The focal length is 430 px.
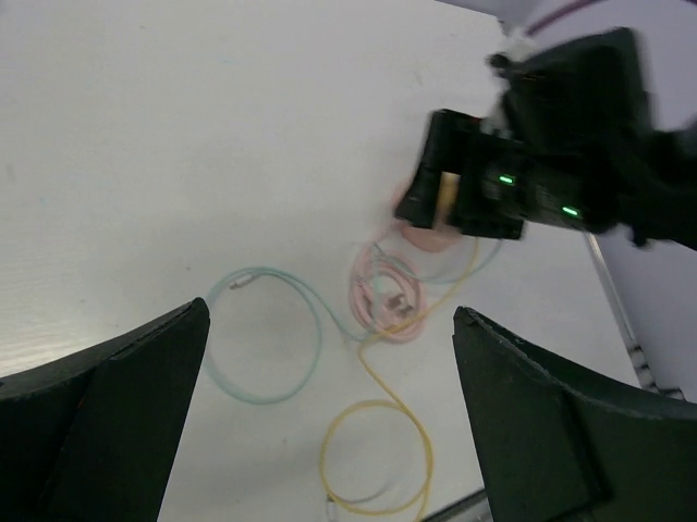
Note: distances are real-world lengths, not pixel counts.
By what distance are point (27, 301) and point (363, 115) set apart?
412 mm

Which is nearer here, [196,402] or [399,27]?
[196,402]

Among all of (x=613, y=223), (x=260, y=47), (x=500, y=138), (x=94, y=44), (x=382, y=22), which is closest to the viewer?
(x=613, y=223)

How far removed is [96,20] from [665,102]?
753mm

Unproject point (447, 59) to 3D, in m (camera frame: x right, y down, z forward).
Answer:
(0.158, -0.322, 0.667)

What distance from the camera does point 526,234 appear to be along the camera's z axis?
0.620m

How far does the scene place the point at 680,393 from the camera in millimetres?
661

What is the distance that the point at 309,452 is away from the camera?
0.389 metres

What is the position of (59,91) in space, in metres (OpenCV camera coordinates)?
(-0.265, -0.159, 0.389)

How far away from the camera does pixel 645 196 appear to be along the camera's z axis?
0.752ft

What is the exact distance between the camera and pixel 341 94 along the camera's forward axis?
543 mm

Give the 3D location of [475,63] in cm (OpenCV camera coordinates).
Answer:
(21.2, -33.1, 69.8)

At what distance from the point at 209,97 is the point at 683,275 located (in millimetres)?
707

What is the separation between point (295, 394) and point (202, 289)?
13.1cm

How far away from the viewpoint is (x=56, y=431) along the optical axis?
72 millimetres

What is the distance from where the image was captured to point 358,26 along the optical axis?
23.53 inches

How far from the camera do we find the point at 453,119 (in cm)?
34.6

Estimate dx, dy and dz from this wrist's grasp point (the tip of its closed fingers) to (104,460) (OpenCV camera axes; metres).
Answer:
(-0.044, 0.023, -0.063)

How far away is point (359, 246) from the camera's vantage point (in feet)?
1.586

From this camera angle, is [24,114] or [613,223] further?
[24,114]

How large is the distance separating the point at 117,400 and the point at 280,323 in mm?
325

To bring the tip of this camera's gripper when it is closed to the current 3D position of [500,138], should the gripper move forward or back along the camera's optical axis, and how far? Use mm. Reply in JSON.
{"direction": "forward", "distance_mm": 191}

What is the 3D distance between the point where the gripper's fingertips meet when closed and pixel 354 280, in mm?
315

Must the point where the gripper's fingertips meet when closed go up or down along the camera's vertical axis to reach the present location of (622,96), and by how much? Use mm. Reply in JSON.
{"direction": "up", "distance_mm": 108}

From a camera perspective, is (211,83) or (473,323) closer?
(473,323)

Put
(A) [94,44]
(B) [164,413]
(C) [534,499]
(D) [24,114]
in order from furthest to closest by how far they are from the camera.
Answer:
(A) [94,44]
(D) [24,114]
(B) [164,413]
(C) [534,499]

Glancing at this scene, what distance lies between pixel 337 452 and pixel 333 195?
272 mm
